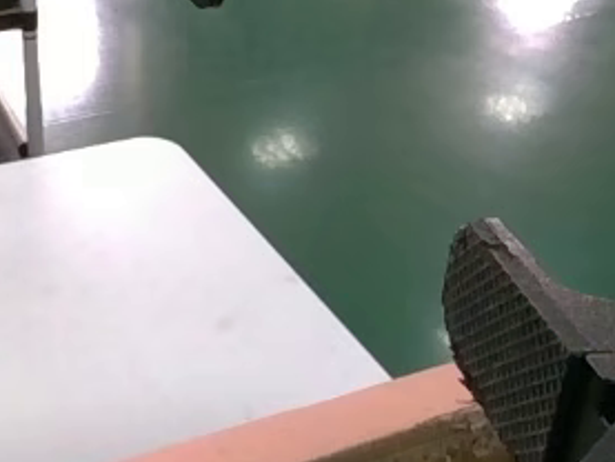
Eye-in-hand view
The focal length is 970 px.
Question: How far apart, point to point, are pixel (45, 174) and pixel (81, 316)?
(A) 0.41 meters (B) 0.17 meters (C) 0.27 meters
Answer: (C)

Question: How far is pixel (107, 149) from me, looking through this camera?
(A) 1.20 meters (B) 1.97 meters
Answer: (A)

Question: How far off is pixel (334, 105) from whoever took this picture?
(A) 1.50 meters (B) 2.97 meters
Answer: (B)

